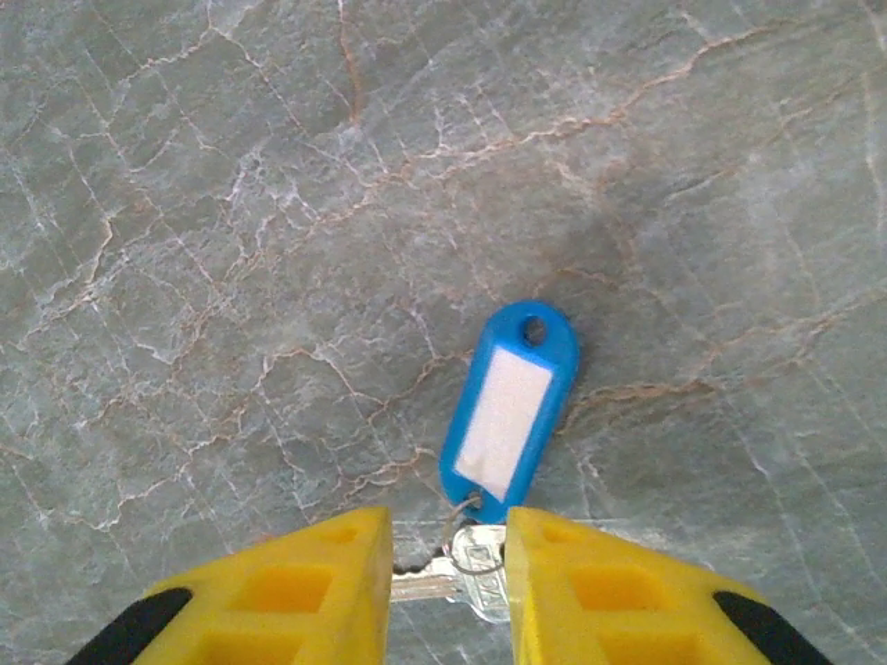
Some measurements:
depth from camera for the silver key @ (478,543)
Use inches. 4.8 in
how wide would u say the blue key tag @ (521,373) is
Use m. 0.020 m
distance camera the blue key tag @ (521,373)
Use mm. 109 mm
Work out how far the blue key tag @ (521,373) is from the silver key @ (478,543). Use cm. 4.3 cm
